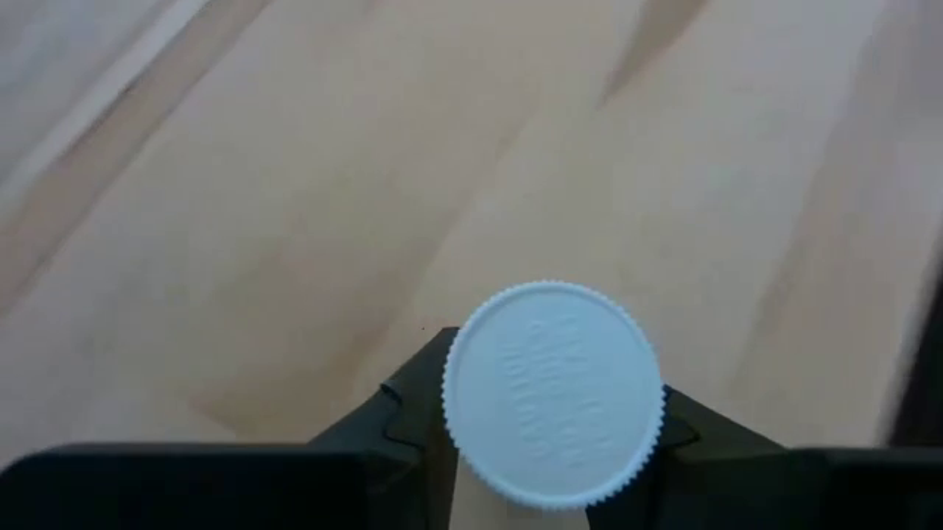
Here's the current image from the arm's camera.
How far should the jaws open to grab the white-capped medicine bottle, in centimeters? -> 2.8 cm
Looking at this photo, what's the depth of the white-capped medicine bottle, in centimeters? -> 6.0 cm
